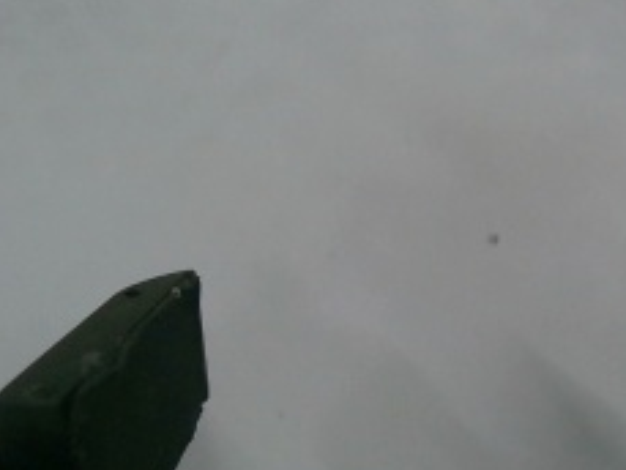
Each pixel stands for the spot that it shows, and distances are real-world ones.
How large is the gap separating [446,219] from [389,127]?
0.113 feet

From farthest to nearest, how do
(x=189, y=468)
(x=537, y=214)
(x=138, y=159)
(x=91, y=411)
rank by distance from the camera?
(x=138, y=159) > (x=537, y=214) > (x=189, y=468) > (x=91, y=411)

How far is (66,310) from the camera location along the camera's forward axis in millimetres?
146

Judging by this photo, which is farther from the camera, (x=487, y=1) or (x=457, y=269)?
(x=487, y=1)

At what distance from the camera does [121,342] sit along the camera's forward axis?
74 millimetres

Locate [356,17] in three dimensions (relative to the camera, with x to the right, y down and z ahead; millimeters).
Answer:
(15, -69, 192)

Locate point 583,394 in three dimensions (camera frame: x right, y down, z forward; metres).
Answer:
(0.057, 0.034, 0.118)

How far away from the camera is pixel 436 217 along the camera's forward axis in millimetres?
147

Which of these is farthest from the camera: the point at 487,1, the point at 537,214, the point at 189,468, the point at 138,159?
the point at 487,1

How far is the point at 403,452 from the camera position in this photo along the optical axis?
11.7 centimetres

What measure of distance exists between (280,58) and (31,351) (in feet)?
0.345

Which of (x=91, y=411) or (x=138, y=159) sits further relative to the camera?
(x=138, y=159)

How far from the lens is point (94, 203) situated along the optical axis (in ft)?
0.535

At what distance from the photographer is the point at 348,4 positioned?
0.645 feet

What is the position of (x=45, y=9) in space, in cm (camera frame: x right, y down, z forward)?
(-8.7, -7.4, 21.4)

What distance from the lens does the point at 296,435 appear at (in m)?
0.122

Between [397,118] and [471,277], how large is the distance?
54 millimetres

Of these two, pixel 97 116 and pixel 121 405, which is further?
pixel 97 116

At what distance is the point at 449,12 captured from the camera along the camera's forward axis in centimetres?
18.9

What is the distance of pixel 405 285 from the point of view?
0.451 ft

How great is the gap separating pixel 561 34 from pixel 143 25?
0.434 feet
